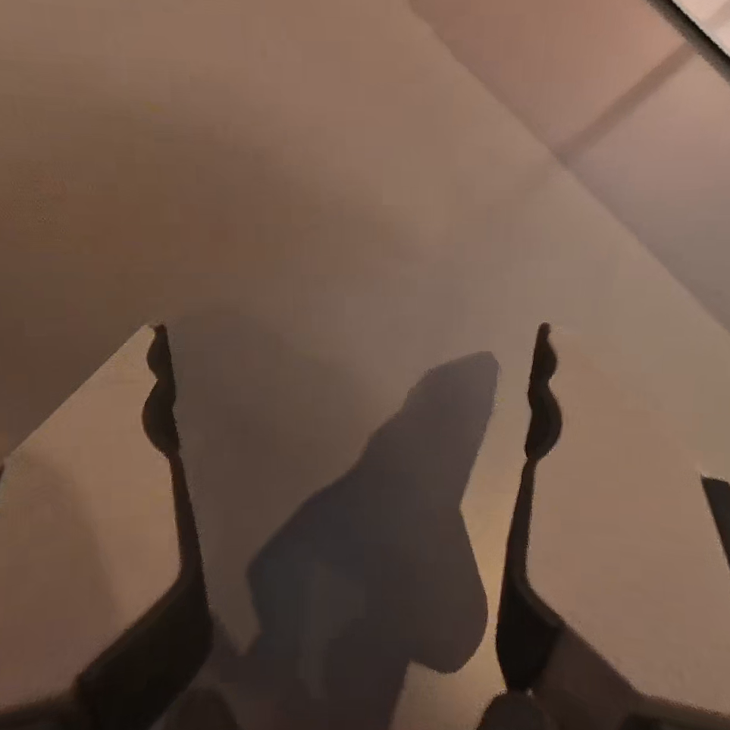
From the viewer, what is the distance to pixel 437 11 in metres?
0.21

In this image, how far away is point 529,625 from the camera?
0.07 m

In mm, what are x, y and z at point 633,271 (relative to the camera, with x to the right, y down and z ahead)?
(80, -27, 185)

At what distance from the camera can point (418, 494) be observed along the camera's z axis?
6.09 inches

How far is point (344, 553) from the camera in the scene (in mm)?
147

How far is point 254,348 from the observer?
0.16 meters

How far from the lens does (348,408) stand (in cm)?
15.9

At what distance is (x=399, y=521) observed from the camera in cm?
15.2

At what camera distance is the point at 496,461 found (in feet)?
0.53

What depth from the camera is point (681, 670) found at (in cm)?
6.4
